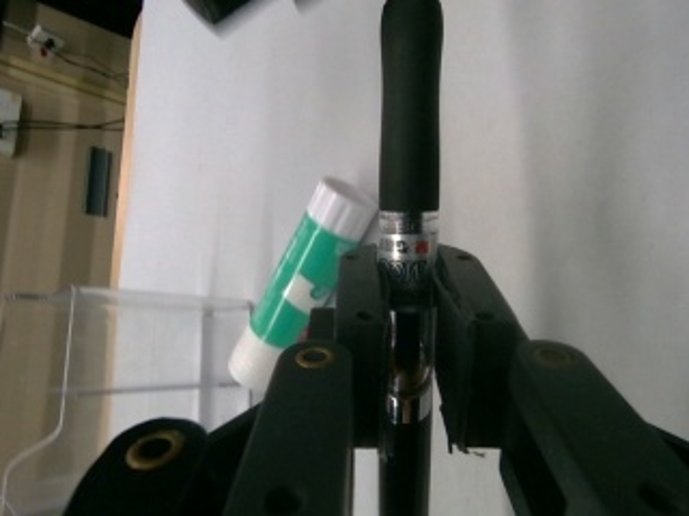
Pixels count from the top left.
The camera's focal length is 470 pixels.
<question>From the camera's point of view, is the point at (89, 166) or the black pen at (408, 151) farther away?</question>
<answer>point at (89, 166)</answer>
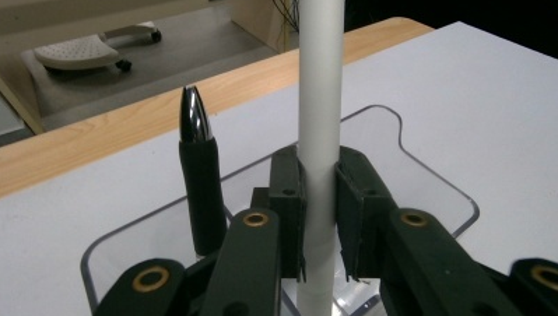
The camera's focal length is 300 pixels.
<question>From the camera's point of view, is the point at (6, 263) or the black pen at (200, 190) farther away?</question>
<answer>point at (6, 263)</answer>
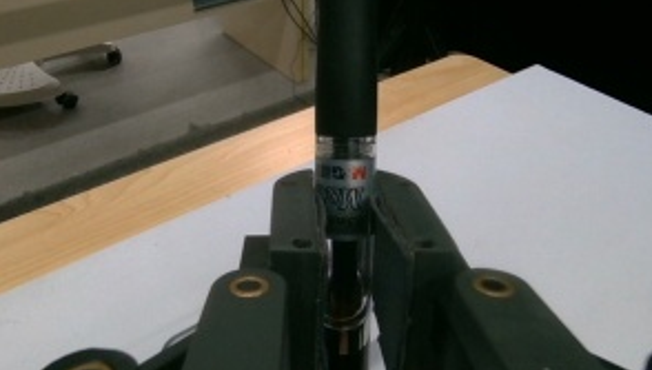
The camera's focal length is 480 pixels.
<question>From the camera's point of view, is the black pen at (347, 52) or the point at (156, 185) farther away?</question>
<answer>point at (156, 185)</answer>
